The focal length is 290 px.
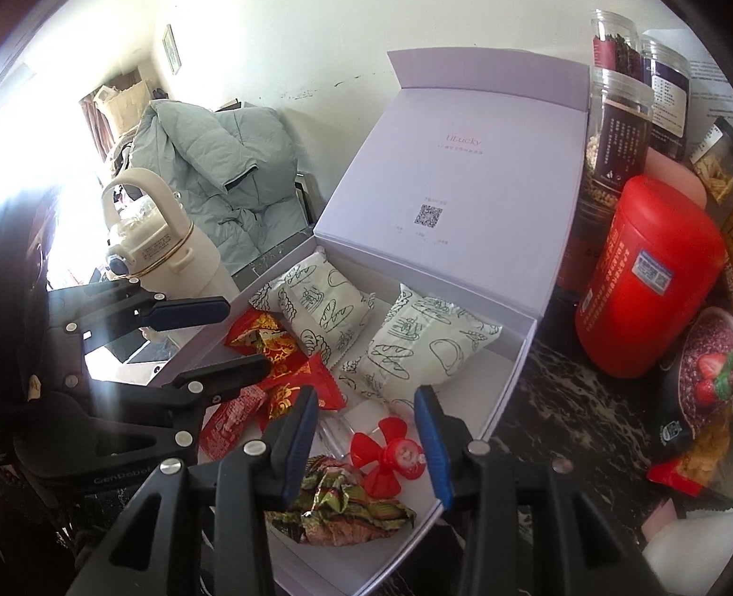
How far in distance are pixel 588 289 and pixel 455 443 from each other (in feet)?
0.699

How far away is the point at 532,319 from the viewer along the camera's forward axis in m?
0.177

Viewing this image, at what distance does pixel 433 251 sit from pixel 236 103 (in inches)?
44.75

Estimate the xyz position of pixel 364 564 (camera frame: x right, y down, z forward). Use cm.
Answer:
(-0.1, 16.9, 12.7)

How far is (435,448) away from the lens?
0.081m

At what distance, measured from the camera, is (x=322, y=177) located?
0.807 metres

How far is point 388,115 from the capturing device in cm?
29.1

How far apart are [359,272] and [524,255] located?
0.152 meters

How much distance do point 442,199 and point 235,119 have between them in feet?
2.694

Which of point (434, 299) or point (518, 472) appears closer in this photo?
point (518, 472)

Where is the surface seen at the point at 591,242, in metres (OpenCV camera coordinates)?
(0.198, -0.053, 0.197)

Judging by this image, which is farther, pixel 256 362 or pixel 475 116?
pixel 475 116

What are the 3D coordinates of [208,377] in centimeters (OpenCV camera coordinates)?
(-7.4, 3.6, 11.8)

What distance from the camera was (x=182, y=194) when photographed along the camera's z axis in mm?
623

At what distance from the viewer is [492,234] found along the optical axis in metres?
0.202

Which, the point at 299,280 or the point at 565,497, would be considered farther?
the point at 299,280

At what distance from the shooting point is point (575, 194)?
175 millimetres

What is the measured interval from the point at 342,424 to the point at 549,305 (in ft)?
0.747

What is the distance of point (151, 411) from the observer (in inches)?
3.45

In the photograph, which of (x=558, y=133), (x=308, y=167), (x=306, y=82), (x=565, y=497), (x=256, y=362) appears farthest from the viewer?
(x=308, y=167)

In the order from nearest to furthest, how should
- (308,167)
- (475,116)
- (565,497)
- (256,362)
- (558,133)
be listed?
(565,497) → (256,362) → (558,133) → (475,116) → (308,167)

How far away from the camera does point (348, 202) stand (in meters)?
0.277

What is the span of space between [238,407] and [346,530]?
0.445 feet
